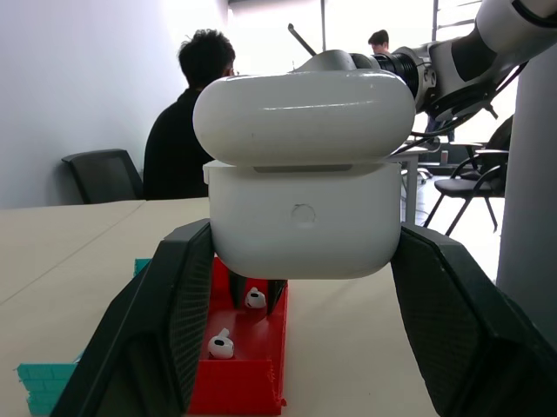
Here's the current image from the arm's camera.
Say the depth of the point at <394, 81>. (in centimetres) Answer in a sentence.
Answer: From where the picture was taken, the point at <394, 81> is about 7.6 cm away.
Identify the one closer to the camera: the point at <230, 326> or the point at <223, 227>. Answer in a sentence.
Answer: Of the two, the point at <230, 326> and the point at <223, 227>, the one nearest the camera is the point at <223, 227>.
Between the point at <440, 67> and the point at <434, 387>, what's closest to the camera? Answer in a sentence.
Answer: Looking at the point at <440, 67> and the point at <434, 387>, what sits nearer the lens is the point at <434, 387>.
